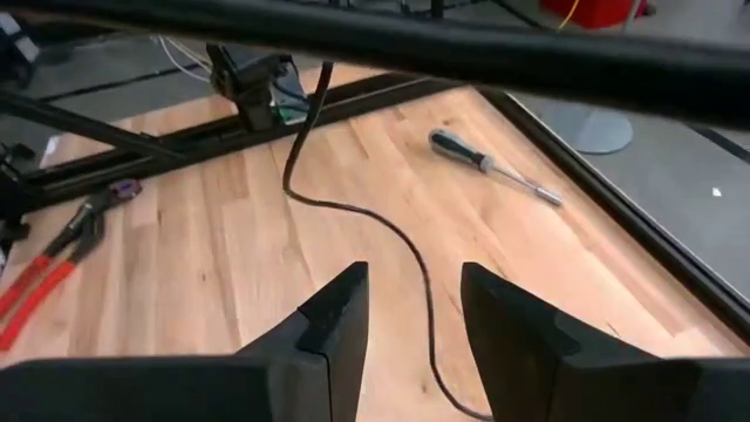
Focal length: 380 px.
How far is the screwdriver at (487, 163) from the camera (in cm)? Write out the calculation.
Actual size ~ 19.8 cm
Opposite edges: (429, 134), (562, 201)
Size in the image = sqrt((562 - 429)**2 + (201 - 134)**2) = 149 px
Depth = focal length * actual size / size in the image = 380 * 19.8 / 149 = 50.5 cm
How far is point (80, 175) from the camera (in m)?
0.563
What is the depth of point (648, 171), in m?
1.565
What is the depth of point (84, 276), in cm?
45.5
